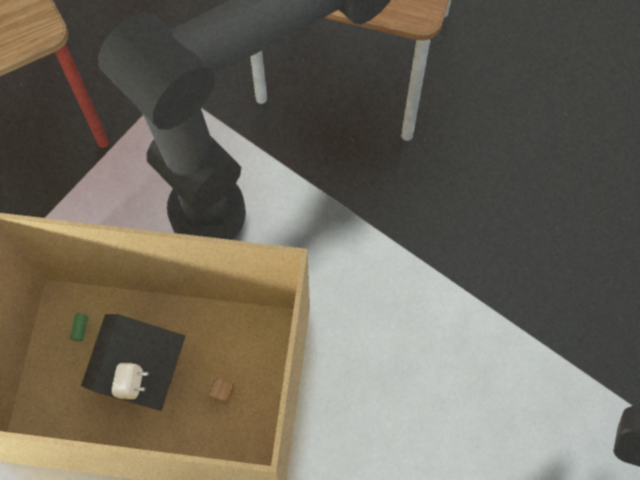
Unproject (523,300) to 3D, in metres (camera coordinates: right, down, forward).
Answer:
(0.470, 0.140, 2.182)

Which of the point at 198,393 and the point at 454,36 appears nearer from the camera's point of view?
the point at 198,393

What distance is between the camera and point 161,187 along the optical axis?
54.46 inches

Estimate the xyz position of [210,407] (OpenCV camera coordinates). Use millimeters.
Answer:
(-146, 223, 1257)

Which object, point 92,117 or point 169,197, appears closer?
point 169,197

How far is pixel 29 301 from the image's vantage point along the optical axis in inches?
50.07

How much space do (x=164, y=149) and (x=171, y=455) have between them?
0.353 meters

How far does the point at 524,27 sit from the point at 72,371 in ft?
5.404

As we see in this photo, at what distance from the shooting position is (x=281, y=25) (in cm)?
103.9

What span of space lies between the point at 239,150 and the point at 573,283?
42.87 inches

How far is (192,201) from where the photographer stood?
118.3cm

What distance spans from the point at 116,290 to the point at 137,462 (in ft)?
1.033

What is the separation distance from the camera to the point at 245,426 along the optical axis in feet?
4.090

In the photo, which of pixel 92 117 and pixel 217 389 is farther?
pixel 92 117

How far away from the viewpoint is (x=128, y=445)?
48.74 inches

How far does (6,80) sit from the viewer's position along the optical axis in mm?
2412

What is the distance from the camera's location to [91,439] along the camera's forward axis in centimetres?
124.1
